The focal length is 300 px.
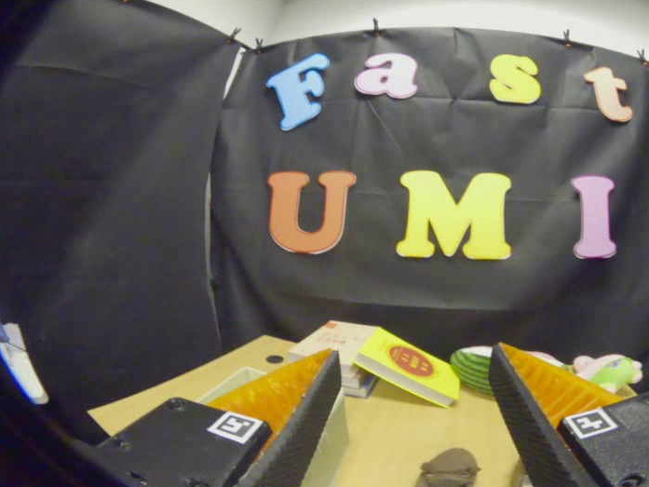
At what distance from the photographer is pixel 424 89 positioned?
2.749 ft

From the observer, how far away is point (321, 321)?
3.250 ft

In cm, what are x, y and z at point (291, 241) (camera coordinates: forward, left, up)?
(102.7, 11.3, 0.6)

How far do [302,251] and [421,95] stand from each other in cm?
72.2

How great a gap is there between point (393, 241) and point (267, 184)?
0.514 meters

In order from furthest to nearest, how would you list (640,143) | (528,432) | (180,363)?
(180,363) → (640,143) → (528,432)

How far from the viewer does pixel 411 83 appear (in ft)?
2.780

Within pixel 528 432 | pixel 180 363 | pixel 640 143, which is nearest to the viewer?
pixel 528 432

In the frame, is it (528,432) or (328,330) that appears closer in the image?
(528,432)

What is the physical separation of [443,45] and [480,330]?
45.43 inches

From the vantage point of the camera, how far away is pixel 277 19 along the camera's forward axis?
3.740 feet

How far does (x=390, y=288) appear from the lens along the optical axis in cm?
90.0

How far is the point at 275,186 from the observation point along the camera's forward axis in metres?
1.051

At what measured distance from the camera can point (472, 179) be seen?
0.799 metres

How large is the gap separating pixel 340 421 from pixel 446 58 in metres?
1.212

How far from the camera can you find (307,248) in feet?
3.300

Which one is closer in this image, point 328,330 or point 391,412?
point 391,412

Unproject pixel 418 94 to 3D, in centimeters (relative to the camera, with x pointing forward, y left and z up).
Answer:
(84.6, -28.2, 57.1)

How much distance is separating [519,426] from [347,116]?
1.042m

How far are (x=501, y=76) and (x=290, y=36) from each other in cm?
97.9

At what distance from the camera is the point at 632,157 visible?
0.524m

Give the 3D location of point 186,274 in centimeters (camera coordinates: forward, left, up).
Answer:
(104.1, 53.1, -13.4)

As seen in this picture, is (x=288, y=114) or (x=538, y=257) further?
(x=288, y=114)
